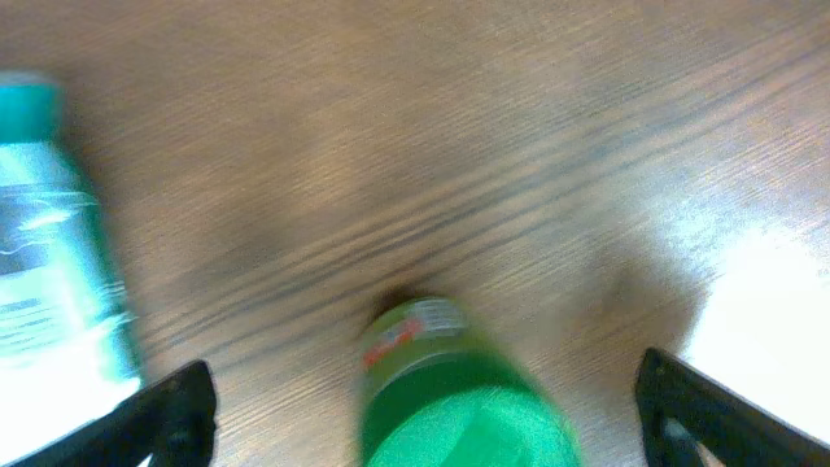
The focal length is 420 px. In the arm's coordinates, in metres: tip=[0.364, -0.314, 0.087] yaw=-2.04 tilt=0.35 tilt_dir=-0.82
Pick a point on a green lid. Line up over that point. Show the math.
Green lid: pixel (30, 92)
Spot straight below the gripper: (387, 283)
Offset right in the image ≈ -0.131 m
Offset up in the image ≈ 0.076 m
Image right, in the arm's axes = (cos(yaw), sin(yaw)) = (cos(-2.04), sin(-2.04)) = (-0.452, -0.892)
Image up, in the arm's axes = (-sin(yaw), cos(yaw)) = (0.892, -0.452)
Move = offset right × image right + offset up × image up = -0.131 × (-0.452, -0.892) + 0.076 × (0.892, -0.452) = (0.127, 0.083) m
Target = tip + move = (0.364, -0.314) + (0.127, 0.083) = (0.491, -0.231) m
Distance to move = √(0.127² + 0.083²) = 0.152 m
Lined up to begin with (within 0.02 m)? 0.152 ≥ 0.02, so no
